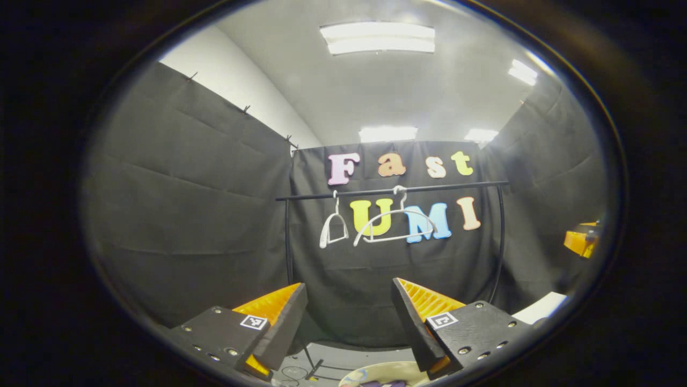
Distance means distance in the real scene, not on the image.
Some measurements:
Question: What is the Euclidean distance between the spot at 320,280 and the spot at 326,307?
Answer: ~24.7 centimeters

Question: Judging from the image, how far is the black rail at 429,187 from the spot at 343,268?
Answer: ~86.2 centimeters

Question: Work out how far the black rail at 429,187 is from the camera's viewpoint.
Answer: ~55.7 centimeters

